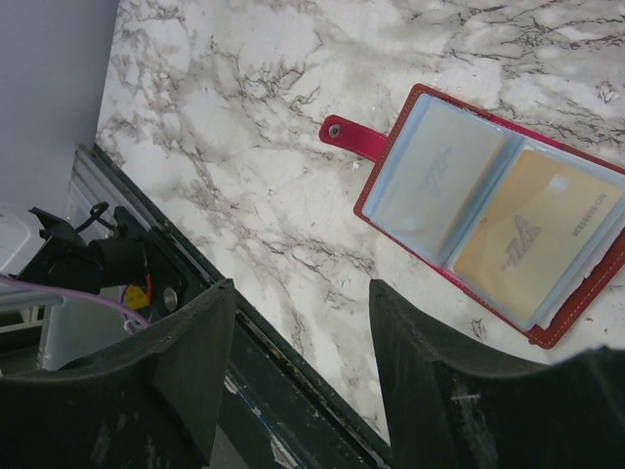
**Using clock directions with 12 straight ahead, is the tan credit card seen at (550, 205) nearer 3 o'clock or 9 o'clock for someone behind the camera facing the same way? Format: JSON**
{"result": "3 o'clock"}

**Which way should the tan credit card seen at (550, 205) slide to get closer to the centre of the photo, left or right? Format: JSON**
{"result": "left"}

